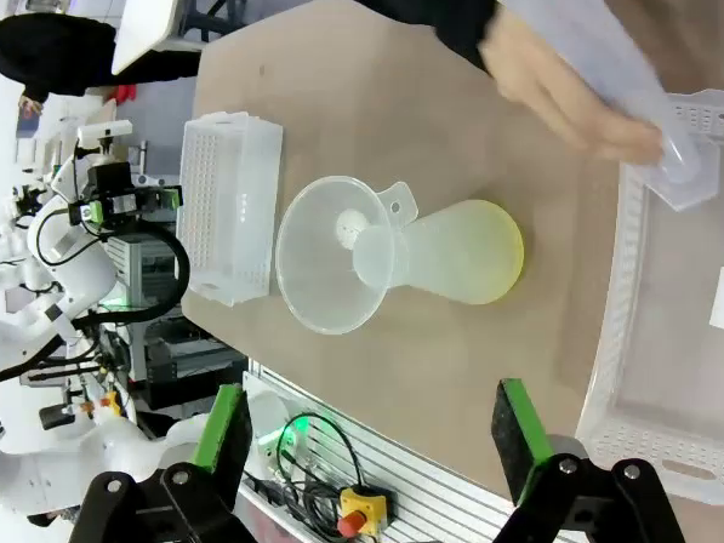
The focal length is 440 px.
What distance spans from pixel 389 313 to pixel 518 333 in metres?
0.165

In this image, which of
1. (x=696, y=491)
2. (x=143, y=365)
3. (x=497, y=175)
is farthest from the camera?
(x=143, y=365)

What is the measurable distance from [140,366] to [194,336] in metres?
0.421

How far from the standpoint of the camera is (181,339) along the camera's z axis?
1997 mm

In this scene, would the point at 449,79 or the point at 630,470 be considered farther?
the point at 449,79

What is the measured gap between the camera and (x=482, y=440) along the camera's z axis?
44.7cm

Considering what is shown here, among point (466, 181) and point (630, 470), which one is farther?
point (466, 181)

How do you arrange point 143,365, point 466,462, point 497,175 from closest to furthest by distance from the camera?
point 497,175 < point 466,462 < point 143,365

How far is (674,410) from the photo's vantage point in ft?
1.014

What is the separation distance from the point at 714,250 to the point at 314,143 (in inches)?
19.95

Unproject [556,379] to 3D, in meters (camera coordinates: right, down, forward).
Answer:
(0.190, 0.105, 0.391)

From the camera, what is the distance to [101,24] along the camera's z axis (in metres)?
1.468

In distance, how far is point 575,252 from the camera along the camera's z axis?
375 millimetres

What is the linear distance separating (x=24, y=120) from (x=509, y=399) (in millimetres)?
1982

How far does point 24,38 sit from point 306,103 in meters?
1.555

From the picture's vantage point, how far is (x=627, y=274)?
0.992ft

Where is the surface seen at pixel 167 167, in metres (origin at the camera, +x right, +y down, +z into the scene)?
(-1.449, -0.781, 3.010)

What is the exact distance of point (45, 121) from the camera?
332.9 centimetres

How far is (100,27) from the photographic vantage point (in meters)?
1.456

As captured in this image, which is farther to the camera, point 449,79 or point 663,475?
point 449,79

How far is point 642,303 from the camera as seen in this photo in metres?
0.332

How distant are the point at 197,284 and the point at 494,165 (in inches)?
20.51

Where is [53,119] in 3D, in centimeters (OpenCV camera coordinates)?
(-303.4, -152.1, 339.8)
